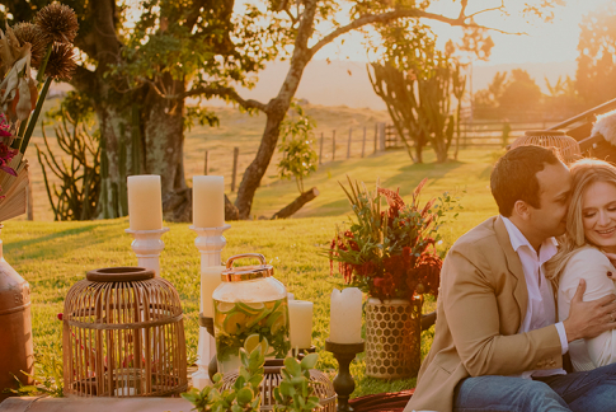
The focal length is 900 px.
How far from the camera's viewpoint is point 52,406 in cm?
283

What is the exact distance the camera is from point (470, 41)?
45.3 feet

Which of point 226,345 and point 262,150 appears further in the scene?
point 262,150

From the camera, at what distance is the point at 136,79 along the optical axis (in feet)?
42.4

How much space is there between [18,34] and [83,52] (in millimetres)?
11325

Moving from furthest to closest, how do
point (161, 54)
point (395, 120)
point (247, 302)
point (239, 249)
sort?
point (395, 120) → point (161, 54) → point (239, 249) → point (247, 302)

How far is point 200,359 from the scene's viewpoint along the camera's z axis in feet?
12.3

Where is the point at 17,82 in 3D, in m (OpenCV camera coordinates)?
(-1.02, -0.44, 3.39)

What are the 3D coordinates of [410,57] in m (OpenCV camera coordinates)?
(1.65, -2.36, 14.41)

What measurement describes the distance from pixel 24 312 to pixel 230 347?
33.3 inches

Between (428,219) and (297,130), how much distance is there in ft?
36.7

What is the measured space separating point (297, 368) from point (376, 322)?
256 centimetres

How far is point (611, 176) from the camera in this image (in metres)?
3.41

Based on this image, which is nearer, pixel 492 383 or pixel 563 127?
pixel 492 383

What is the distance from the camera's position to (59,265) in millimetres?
8566

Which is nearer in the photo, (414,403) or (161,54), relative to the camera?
(414,403)

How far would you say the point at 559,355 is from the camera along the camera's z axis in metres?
3.21

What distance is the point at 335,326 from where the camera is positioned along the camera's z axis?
350 centimetres

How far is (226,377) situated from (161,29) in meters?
11.1

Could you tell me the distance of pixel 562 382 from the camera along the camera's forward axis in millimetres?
3351

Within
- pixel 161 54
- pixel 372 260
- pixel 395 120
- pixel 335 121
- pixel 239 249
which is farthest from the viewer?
pixel 335 121

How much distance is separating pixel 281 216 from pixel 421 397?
1092cm

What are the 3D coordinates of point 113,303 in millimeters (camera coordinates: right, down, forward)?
(-660, 337, 3193)
